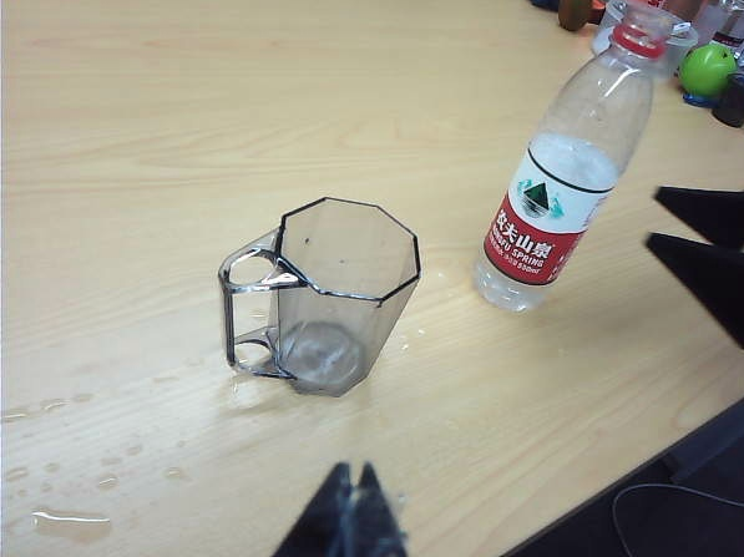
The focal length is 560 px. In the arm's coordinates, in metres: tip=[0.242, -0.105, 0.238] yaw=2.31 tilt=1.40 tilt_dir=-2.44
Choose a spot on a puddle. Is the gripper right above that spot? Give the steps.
Puddle: pixel (69, 523)
Going straight down, the gripper lands: below the picture
Gap right in the picture ~ -0.113 m
Gap up in the picture ~ 0.080 m
Picture right, in the arm's axes = (cos(yaw), sin(yaw)) = (cos(2.31), sin(2.31)) = (-0.674, 0.739)
Picture up, in the arm's axes = (-sin(yaw), cos(yaw)) = (-0.739, -0.674)
Move = gap right * picture right + gap up * picture up = -0.113 * (-0.674, 0.739) + 0.080 * (-0.739, -0.674) = (0.017, -0.137) m
Target = tip + move = (0.242, -0.105) + (0.017, -0.137) = (0.259, -0.242) m
Distance to move = sqrt(0.017**2 + (-0.137)**2) = 0.138 m
Lined up (within 0.02 m)? 0.138 >= 0.02, so no
